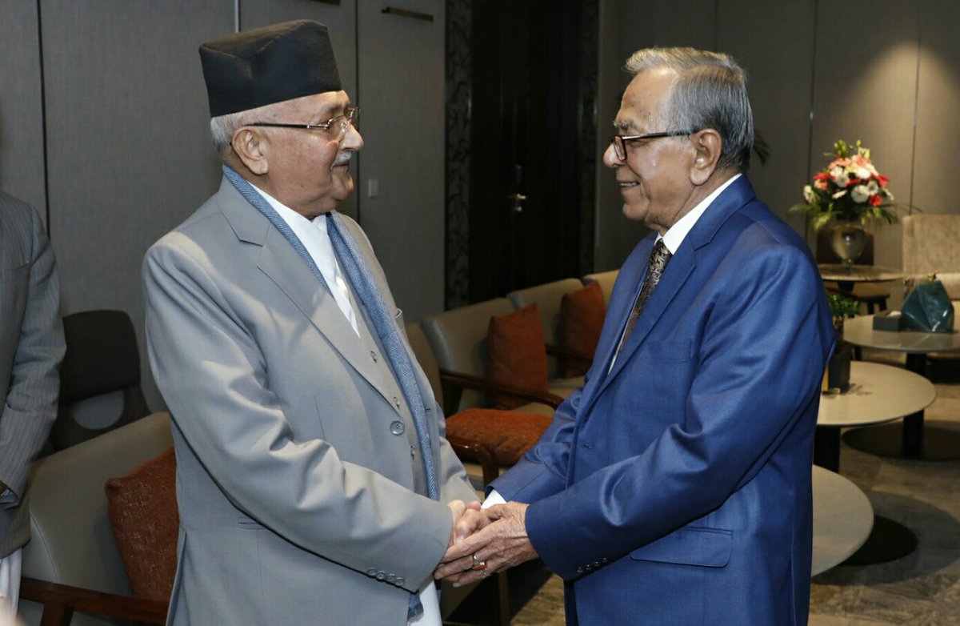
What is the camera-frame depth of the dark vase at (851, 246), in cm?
727.7
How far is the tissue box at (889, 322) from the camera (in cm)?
602.3
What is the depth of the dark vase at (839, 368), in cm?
454.3
